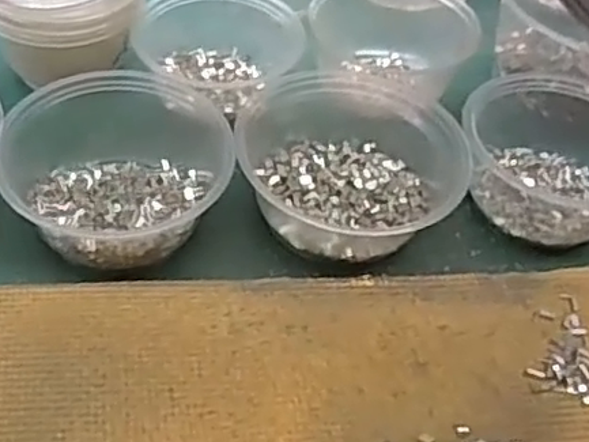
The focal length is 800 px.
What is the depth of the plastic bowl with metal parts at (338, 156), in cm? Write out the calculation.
Edge pixels: (237, 163), (471, 163)
True span ≈ 14.4 cm
Apparent span = 471 - 237 = 234 px
Distance from the camera = focal length * true span / apparent span = 800 * 14.4 / 234 = 49.2 cm
